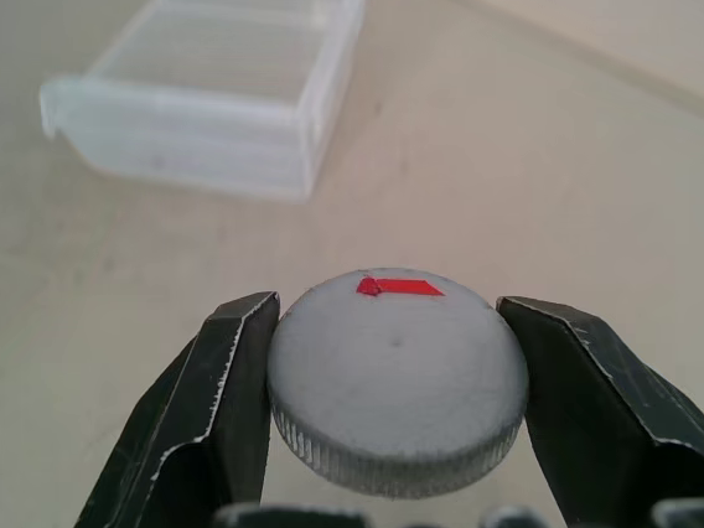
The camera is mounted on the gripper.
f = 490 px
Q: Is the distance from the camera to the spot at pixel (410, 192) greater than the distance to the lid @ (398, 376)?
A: Yes
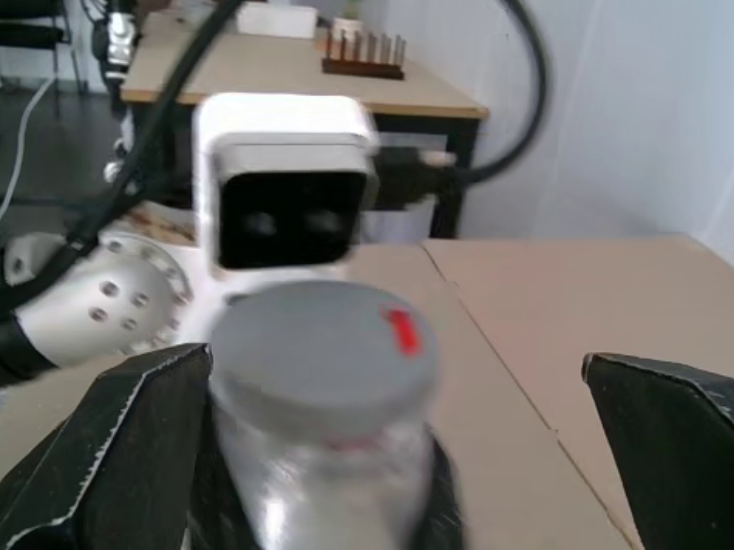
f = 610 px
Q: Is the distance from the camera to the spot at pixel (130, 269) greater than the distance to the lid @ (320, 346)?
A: Yes
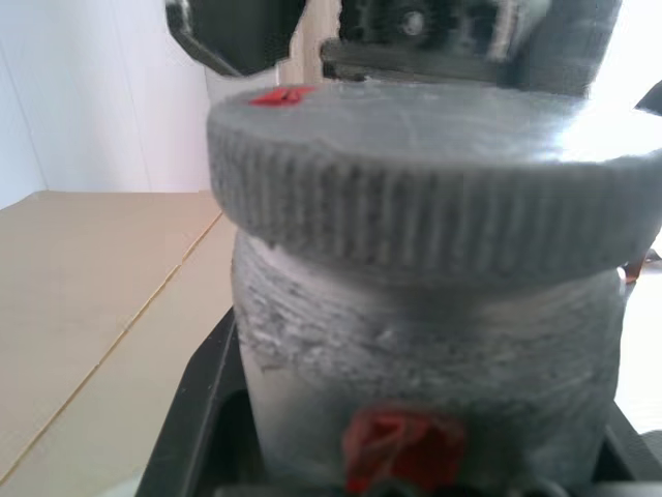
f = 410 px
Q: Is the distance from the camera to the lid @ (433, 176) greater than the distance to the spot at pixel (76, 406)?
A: No
